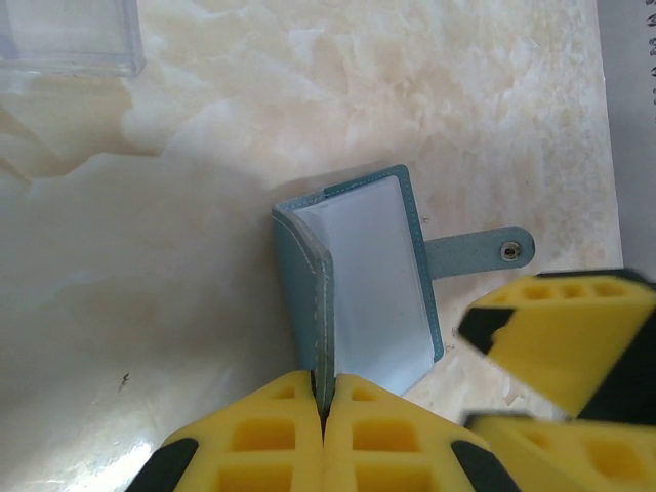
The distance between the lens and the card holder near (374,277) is 16.2 centimetres.
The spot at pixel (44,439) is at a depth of 10.0 centimetres.
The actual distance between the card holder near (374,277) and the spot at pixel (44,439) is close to 11.6 centimetres.
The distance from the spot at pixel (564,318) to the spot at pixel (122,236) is 14.4 centimetres.
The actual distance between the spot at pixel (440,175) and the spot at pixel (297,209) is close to 11.3 centimetres.
